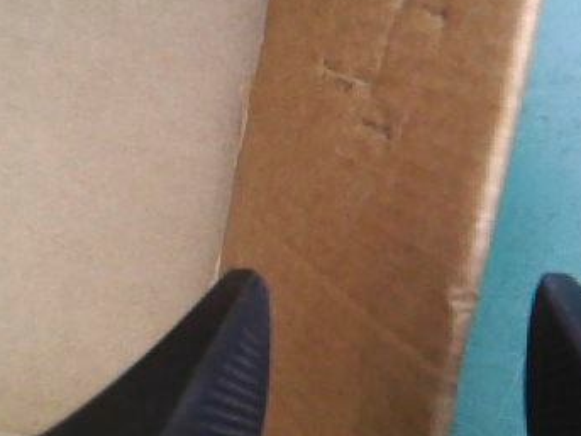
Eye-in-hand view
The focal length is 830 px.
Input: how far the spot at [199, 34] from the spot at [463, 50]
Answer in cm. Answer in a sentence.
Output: The distance separating the spot at [199, 34] and the spot at [463, 50] is roughly 11.8 cm.
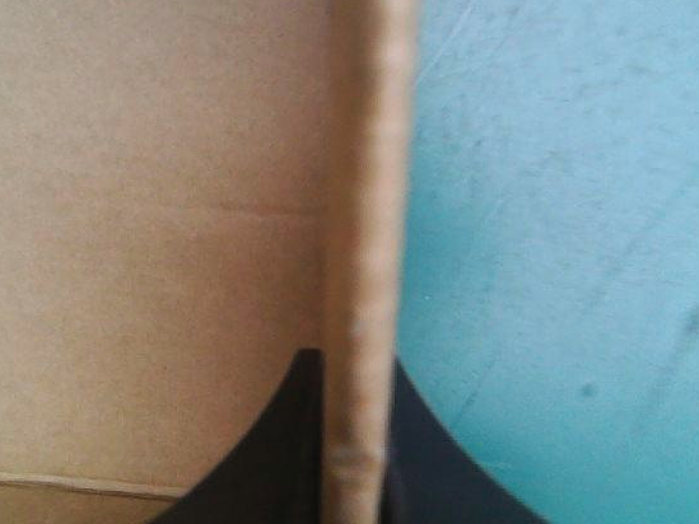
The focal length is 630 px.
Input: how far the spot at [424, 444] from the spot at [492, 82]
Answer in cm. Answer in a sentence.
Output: The distance separating the spot at [424, 444] and the spot at [492, 82] is roughly 11.9 cm.
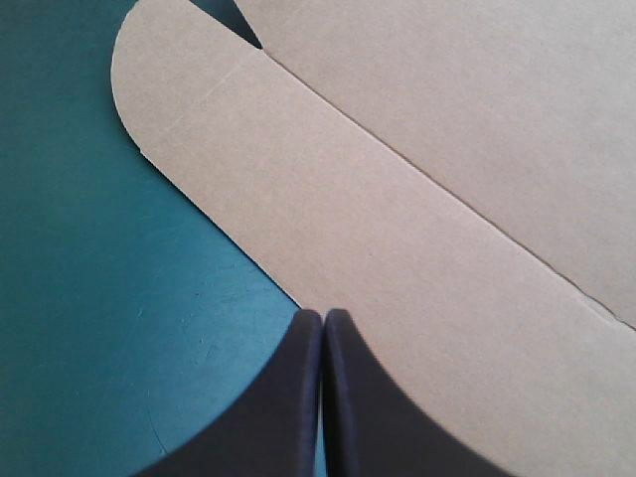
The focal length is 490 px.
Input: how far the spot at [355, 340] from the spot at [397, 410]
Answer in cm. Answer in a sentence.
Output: The distance separating the spot at [355, 340] and the spot at [397, 410] is roughly 2.5 cm.
